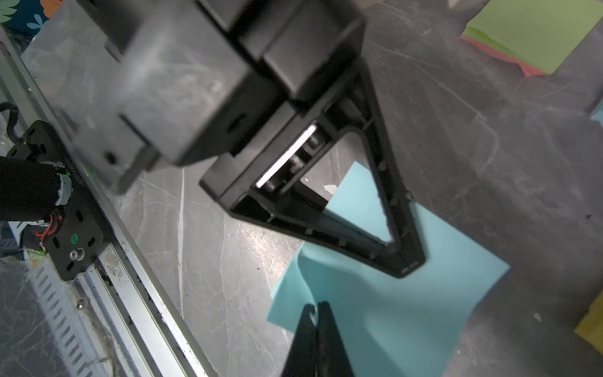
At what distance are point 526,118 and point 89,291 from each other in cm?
45.8

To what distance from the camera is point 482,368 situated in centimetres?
16.9

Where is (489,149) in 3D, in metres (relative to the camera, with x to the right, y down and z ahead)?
(0.153, -0.030, 0.184)

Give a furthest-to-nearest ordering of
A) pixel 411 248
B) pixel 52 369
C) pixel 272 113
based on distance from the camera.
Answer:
pixel 52 369 → pixel 411 248 → pixel 272 113

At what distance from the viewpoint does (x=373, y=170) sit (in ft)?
0.28

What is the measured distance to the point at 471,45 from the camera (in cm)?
19.7

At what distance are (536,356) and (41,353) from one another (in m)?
0.48

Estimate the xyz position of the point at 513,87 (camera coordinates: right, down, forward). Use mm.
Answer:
(175, -78, 184)

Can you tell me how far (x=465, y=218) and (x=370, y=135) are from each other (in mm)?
154

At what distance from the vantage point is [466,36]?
0.647ft

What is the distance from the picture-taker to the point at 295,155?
0.08 m

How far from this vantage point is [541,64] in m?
0.17

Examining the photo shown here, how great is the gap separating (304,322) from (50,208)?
353mm

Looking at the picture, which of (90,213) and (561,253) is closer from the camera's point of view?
(561,253)

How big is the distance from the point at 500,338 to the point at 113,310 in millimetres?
365

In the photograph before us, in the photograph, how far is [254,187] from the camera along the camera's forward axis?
8.3 centimetres

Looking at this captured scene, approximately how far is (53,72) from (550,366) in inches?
24.80

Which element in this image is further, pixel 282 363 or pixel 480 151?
pixel 282 363

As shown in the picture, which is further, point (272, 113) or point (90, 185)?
point (90, 185)

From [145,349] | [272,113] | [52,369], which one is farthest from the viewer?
[52,369]

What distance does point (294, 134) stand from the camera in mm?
75

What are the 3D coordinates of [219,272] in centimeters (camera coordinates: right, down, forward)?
(-8.0, 7.8, 23.6)

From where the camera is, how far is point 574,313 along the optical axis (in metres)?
0.16
